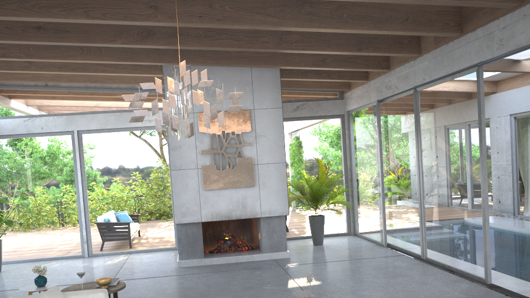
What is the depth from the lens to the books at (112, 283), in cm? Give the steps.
Edge pixels: (96, 285), (119, 279)
True size across the line of sight ≈ 28.1 cm
Size in pixels = √((119 − 96)² + (285 − 279)²) = 24 px
Focal length ≈ 520 px
Distance from the camera = focal length × true size / size in pixels = 520 × 28.1 / 24 = 608.8 cm
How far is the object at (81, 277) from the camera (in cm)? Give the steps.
Edge pixels: (77, 272), (83, 289)
True size across the line of sight ≈ 19.9 cm
Size in pixels = √((83 − 77)² + (289 − 272)²) = 18 px
Distance from the camera = focal length × true size / size in pixels = 520 × 19.9 / 18 = 574.9 cm
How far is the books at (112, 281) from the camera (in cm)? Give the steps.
Edge pixels: (98, 278), (119, 278)
True size across the line of sight ≈ 24.9 cm
Size in pixels = 119 − 98 = 21 px
Distance from the camera = focal length × true size / size in pixels = 520 × 24.9 / 21 = 616.6 cm
